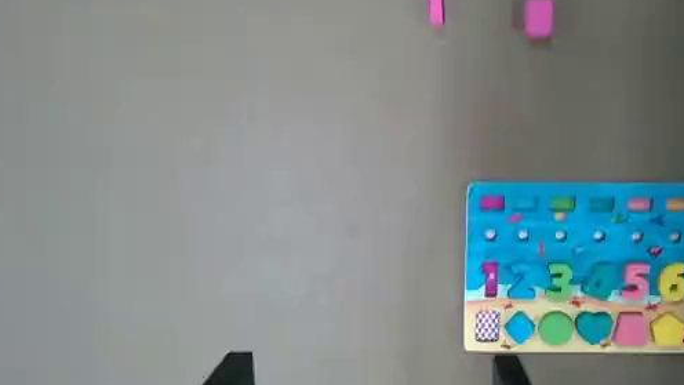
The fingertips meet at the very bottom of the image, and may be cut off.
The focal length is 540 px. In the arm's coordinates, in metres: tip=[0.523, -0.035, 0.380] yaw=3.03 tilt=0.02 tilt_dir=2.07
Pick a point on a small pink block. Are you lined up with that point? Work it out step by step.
Small pink block: pixel (537, 7)
Spot straight below the gripper: (398, 194)
Gap right in the image ~ 0.131 m
Gap up in the image ~ 0.177 m
Image right, in the arm's axes = (cos(yaw), sin(yaw)) = (cos(3.03), sin(3.03)) = (-0.994, 0.111)
Image up, in the arm's axes = (-sin(yaw), cos(yaw)) = (-0.111, -0.994)
Move = gap right * image right + gap up * image up = 0.131 * (-0.994, 0.111) + 0.177 * (-0.111, -0.994) = (-0.150, -0.161) m
Target = tip + move = (0.523, -0.035) + (-0.150, -0.161) = (0.373, -0.196) m
Distance to move = sqrt((-0.150)**2 + (-0.161)**2) = 0.220 m
Lined up (within 0.02 m)? 0.220 >= 0.02, so no
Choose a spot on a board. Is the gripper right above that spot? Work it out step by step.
Board: pixel (581, 267)
Spot straight below the gripper: (398, 194)
Gap right in the image ~ 0.186 m
Gap up in the image ~ -0.076 m
Image right, in the arm's axes = (cos(yaw), sin(yaw)) = (cos(3.03), sin(3.03)) = (-0.994, 0.111)
Image up, in the arm's axes = (-sin(yaw), cos(yaw)) = (-0.111, -0.994)
Move = gap right * image right + gap up * image up = 0.186 * (-0.994, 0.111) + (-0.076) * (-0.111, -0.994) = (-0.176, 0.096) m
Target = tip + move = (0.523, -0.035) + (-0.176, 0.096) = (0.347, 0.061) m
Distance to move = sqrt((-0.176)**2 + 0.096**2) = 0.200 m
Lined up (within 0.02 m)? 0.200 >= 0.02, so no
